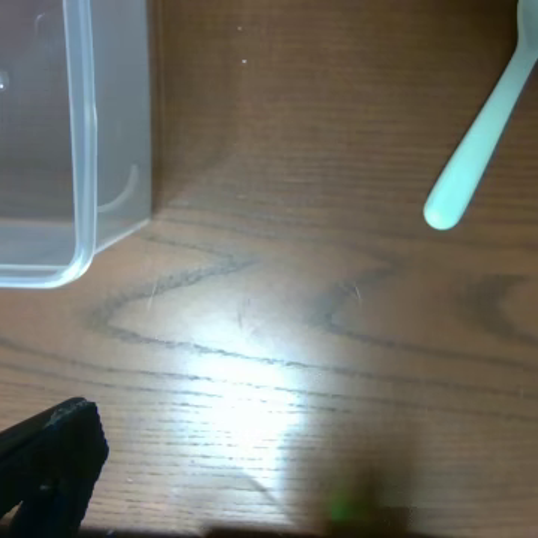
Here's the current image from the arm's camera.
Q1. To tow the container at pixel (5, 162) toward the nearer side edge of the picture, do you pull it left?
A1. Yes.

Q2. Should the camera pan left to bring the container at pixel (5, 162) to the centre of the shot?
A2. Yes.

